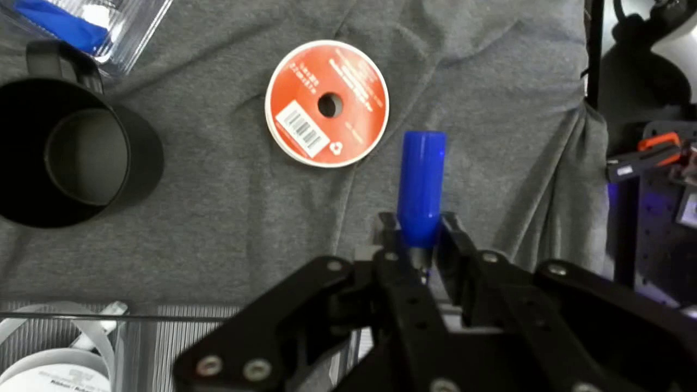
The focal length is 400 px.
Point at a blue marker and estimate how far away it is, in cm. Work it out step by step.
Pixel: (422, 185)
Edge pixels: (397, 204), (440, 208)
Size in the image = √((440 − 397)² + (208 − 204)²) = 43 px
Actual size ≈ 1.7 cm
Distance from the camera = focal length × actual size / size in the image = 400 × 1.7 / 43 = 15.8 cm
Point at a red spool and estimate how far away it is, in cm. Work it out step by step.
Pixel: (354, 82)
Edge pixels: (326, 40), (326, 167)
Size in the image = 167 − 40 = 127 px
Actual size ≈ 10.1 cm
Distance from the camera = focal length × actual size / size in the image = 400 × 10.1 / 127 = 31.8 cm
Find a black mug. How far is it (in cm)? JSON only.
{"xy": [145, 157], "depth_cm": 26.4}
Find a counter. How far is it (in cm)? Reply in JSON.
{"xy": [218, 229], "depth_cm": 33.3}
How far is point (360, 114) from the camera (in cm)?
32.7
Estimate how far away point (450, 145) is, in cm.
37.0
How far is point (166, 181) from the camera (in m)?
0.323
